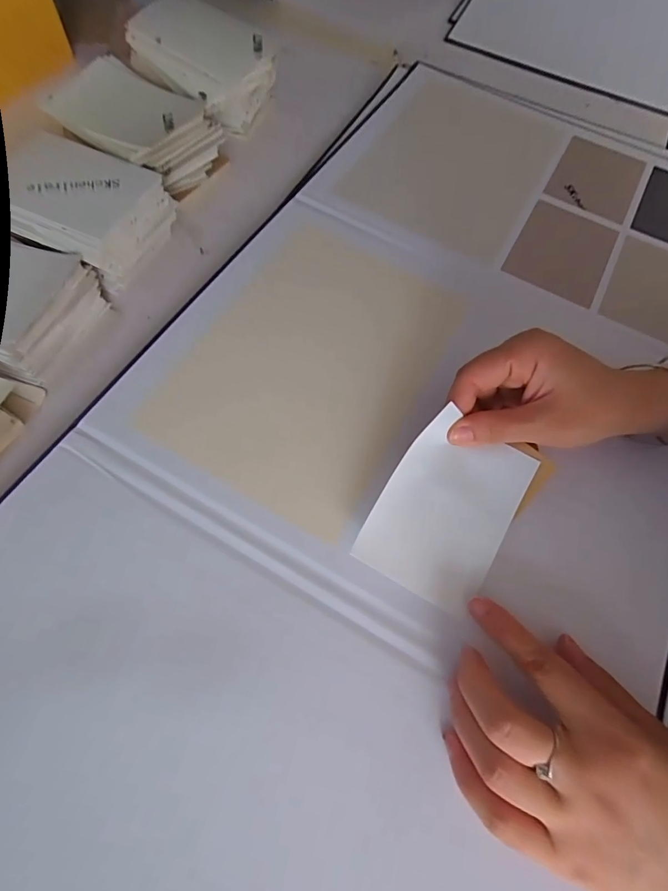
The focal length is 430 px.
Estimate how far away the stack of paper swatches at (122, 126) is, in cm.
37.7
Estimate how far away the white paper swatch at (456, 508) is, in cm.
26.0
